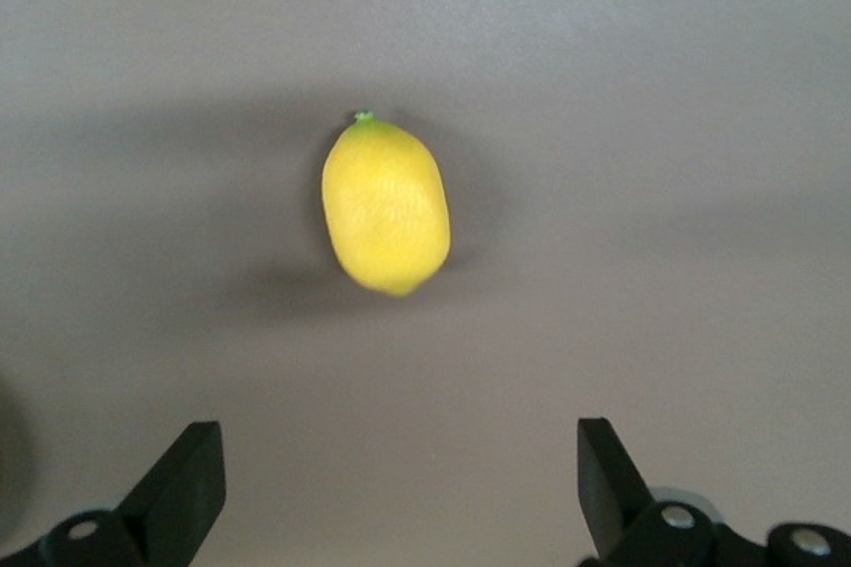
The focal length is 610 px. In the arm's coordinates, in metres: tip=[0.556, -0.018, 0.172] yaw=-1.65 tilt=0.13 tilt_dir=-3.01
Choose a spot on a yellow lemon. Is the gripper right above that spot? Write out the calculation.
Yellow lemon: at (388, 204)
Going straight down, the gripper lands at: (408, 270)
Gap right in the picture ≈ -0.009 m
Gap up in the picture ≈ 0.032 m
Picture right, in the arm's axes = (cos(yaw), sin(yaw)) = (cos(-1.65), sin(-1.65)) = (-0.079, -0.997)
Picture up, in the arm's axes = (-sin(yaw), cos(yaw)) = (0.997, -0.079)
Move = gap right * picture right + gap up * picture up = -0.009 * (-0.079, -0.997) + 0.032 * (0.997, -0.079) = (0.033, 0.006) m
Goal = tip + move = (0.556, -0.018) + (0.033, 0.006) = (0.589, -0.012) m
Distance to move = sqrt(0.033^2 + 0.006^2) = 0.034 m
Lined up (within 0.02 m)? 0.034 >= 0.02, so no
